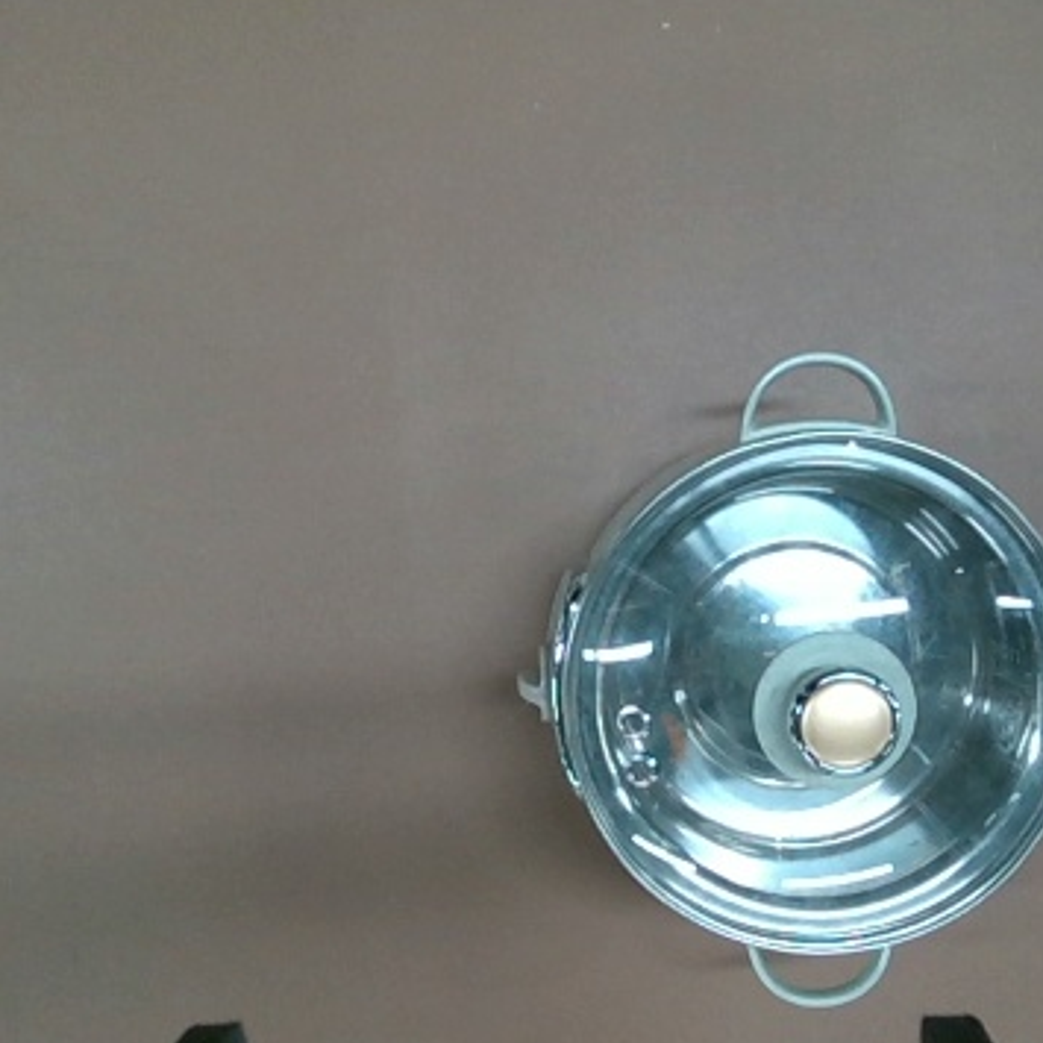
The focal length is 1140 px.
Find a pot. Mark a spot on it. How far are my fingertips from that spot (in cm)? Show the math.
Where the fingertips would meet: pixel (587, 1038), depth ≈ 16.4 cm
Pot: pixel (824, 715), depth ≈ 47.0 cm
Forward = object depth - fingertip depth = 47.0 - 16.4 = 30.6 cm
Right of the fingertips ≈ 7.7 cm
Down from the fingertips ≈ -2.2 cm
Total distance = sqrt(forward^2 + right^2 + down^2) = sqrt(30.6^2 + 7.7^2 + (-2.2)^2) = 31.6 cm
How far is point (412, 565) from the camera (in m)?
0.638
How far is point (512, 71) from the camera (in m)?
0.612
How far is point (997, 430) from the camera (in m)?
0.638
